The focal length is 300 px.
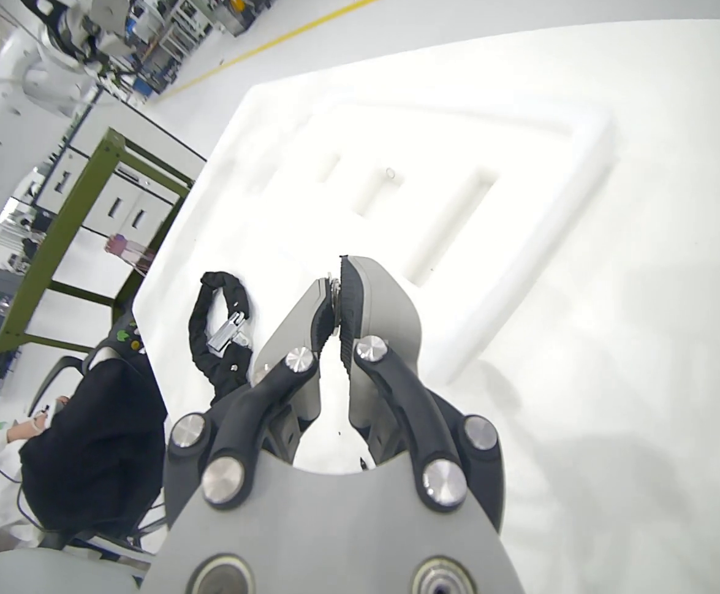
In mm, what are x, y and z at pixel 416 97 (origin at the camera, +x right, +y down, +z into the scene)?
(60, -214, 299)

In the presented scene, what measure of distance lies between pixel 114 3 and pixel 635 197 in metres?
0.522

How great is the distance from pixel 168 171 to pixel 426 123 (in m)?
1.290

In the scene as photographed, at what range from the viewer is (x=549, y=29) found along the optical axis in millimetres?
237

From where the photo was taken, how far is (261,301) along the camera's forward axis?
1.216 feet

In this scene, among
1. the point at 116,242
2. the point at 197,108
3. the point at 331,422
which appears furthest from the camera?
the point at 197,108

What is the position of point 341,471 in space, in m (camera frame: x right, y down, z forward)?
(-0.017, 0.147, 0.249)

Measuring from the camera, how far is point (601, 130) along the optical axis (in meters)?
0.164

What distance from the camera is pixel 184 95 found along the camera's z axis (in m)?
3.851

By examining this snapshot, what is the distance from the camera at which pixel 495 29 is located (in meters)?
1.063

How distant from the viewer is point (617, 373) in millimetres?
165

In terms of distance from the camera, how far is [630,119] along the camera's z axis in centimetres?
18.8

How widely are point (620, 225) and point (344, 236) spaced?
0.204 meters

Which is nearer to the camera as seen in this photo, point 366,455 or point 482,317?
point 482,317

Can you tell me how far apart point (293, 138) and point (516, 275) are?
0.402m

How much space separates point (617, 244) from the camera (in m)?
0.179

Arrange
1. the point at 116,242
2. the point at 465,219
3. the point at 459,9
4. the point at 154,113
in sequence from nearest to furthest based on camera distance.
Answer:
the point at 465,219 < the point at 116,242 < the point at 459,9 < the point at 154,113

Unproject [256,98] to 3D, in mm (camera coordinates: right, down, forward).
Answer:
(-223, -422, 579)

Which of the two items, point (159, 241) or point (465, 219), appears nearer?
point (465, 219)

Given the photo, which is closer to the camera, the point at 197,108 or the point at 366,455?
the point at 366,455

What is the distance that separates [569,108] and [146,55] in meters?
6.445

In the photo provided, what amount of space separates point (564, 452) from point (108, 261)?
3.943 m

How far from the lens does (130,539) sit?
681 mm
